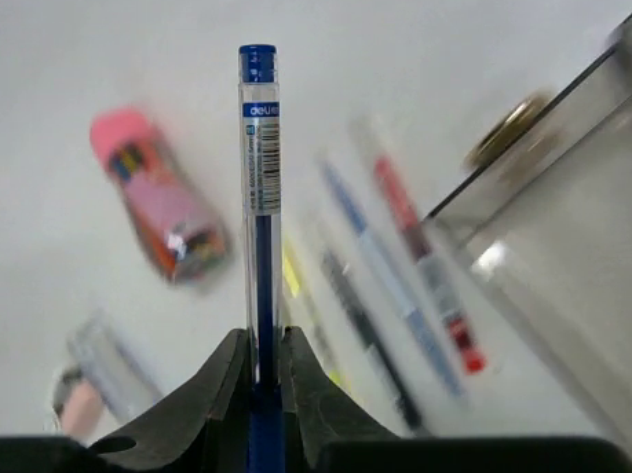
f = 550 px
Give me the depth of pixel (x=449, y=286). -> Around 26.1 cm.
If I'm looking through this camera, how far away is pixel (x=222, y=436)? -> About 7.8 cm from the camera.
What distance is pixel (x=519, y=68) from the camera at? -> That's 24.6 cm.
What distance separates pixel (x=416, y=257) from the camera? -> I'd say 27.0 cm.
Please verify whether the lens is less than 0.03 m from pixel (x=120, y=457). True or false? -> False.
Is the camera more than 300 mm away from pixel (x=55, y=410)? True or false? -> True.
